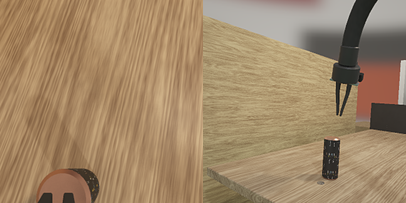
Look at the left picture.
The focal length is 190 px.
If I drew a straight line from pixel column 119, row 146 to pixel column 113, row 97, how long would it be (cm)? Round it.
9 cm
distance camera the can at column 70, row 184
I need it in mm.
178 mm
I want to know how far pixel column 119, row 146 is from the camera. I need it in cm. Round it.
32 cm
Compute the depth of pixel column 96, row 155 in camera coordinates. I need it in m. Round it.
0.32 m
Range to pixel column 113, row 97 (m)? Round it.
0.35 m
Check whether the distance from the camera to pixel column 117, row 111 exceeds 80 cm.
No
